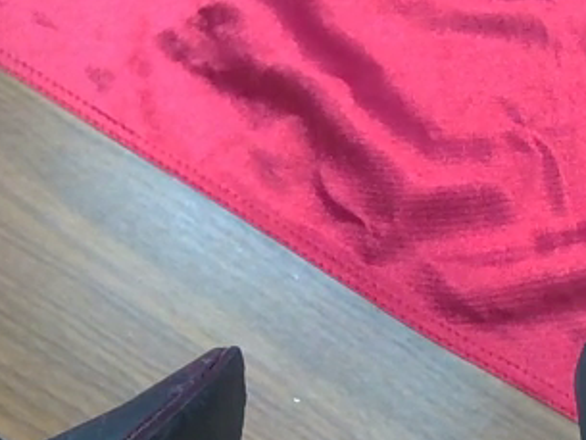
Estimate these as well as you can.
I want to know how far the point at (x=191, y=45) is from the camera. Roughly 0.303 m
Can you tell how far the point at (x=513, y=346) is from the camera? Roughly 0.267 m
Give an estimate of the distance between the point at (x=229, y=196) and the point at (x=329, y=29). Roughly 0.074 m
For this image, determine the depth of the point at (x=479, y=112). Roughly 0.268 m
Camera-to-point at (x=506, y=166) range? Roughly 0.265 m
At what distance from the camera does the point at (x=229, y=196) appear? Roughly 0.301 m
